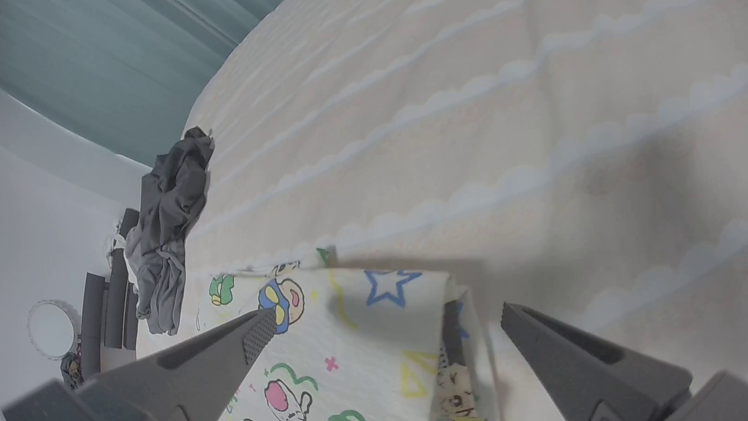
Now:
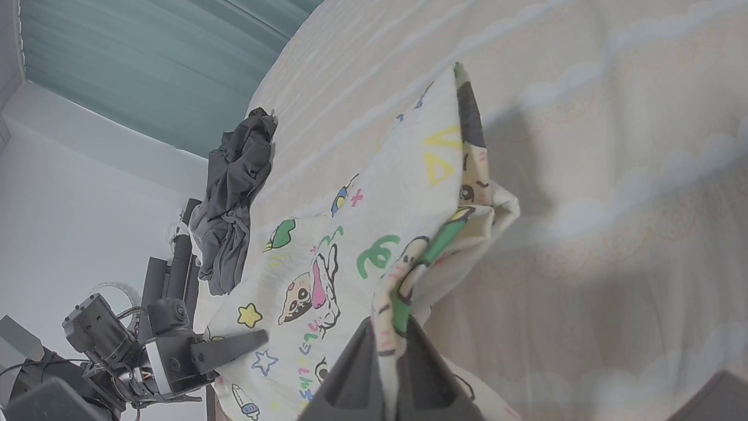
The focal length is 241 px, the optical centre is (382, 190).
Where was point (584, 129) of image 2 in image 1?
[515, 248]
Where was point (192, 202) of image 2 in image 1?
[129, 213]
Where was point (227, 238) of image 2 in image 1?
[162, 275]
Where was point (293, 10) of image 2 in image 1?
[244, 15]
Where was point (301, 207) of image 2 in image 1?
[237, 261]
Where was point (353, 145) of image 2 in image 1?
[285, 207]
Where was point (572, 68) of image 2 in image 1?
[514, 170]
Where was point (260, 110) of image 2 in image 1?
[197, 129]
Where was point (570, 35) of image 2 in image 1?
[518, 126]
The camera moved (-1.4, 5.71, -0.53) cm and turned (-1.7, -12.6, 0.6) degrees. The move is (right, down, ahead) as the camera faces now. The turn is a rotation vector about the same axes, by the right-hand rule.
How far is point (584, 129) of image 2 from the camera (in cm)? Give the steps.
Match in image 1: (515, 248)
Lens distortion: too large to triangulate
Depth by eye ≈ 10.0 cm
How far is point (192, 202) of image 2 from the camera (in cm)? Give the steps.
Match in image 1: (129, 213)
Lens distortion: too large to triangulate
Depth by eye ≈ 199.9 cm
